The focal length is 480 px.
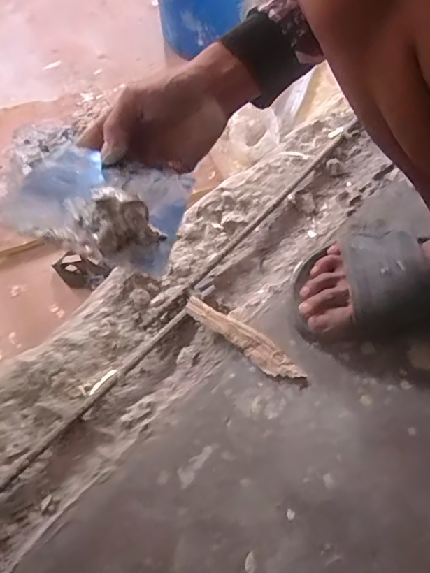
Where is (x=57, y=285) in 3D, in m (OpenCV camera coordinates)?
(-0.276, -0.003, 0.838)

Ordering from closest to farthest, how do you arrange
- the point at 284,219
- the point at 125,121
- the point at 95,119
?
the point at 125,121
the point at 284,219
the point at 95,119

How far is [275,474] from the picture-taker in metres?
0.48

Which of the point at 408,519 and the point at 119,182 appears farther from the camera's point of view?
the point at 408,519

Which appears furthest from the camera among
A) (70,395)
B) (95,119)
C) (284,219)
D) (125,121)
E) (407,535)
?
(95,119)

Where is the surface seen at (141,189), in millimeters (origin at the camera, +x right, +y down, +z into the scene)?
(-58, -78, 374)

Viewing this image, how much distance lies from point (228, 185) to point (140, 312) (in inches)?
8.41

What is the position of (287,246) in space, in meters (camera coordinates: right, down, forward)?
(0.091, -0.052, 0.601)

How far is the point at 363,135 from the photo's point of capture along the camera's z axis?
67.5cm

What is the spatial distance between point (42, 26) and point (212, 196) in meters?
0.85

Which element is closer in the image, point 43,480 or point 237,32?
point 237,32

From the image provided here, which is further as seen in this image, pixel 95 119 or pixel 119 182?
pixel 95 119

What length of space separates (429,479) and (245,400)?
19.5 cm

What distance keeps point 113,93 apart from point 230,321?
0.72 meters

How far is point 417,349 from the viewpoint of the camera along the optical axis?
54.6 centimetres

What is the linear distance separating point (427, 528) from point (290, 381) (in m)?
0.18

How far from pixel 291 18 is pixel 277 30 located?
0.053 ft

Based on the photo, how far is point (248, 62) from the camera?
1.376 ft

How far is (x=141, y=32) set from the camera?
115.9cm

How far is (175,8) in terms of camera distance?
3.260 ft

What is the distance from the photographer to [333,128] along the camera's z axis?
706 millimetres

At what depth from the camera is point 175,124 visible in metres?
0.40

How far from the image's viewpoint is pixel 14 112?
1000 millimetres
